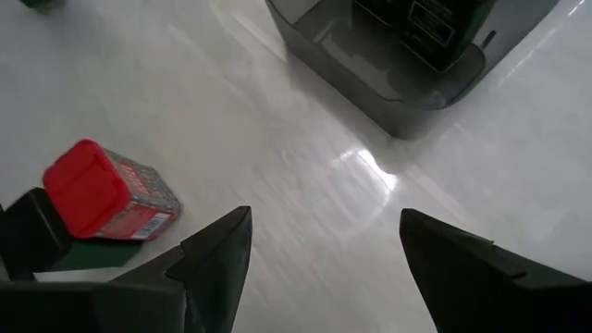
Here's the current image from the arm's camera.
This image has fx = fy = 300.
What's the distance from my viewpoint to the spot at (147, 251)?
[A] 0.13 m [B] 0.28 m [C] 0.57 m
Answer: [B]
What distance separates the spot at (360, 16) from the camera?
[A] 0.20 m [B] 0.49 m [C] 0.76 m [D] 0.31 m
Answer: [D]
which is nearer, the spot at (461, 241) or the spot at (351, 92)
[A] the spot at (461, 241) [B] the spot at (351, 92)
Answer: [A]
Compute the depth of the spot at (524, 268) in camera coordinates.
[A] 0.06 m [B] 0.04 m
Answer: [A]
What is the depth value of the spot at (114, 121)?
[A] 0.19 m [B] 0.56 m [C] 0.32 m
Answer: [C]
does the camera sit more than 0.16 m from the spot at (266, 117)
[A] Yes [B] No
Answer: [A]
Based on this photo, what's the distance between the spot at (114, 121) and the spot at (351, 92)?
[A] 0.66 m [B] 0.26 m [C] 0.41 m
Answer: [B]
